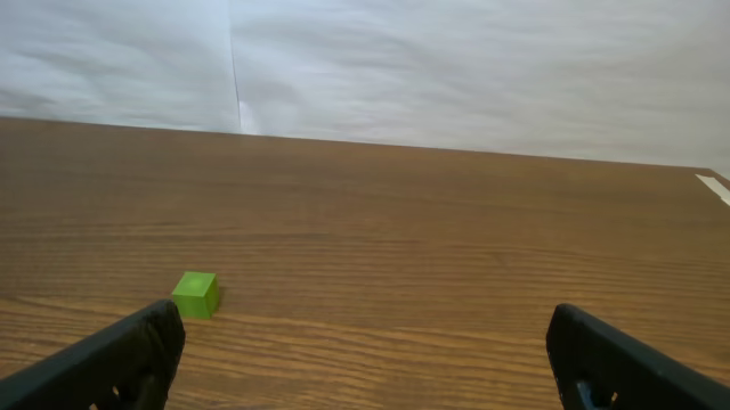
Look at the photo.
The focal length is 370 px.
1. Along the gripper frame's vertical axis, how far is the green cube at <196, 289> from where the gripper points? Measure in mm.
down 129
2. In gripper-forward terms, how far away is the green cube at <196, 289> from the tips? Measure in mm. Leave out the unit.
161
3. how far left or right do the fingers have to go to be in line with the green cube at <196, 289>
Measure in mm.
left 140
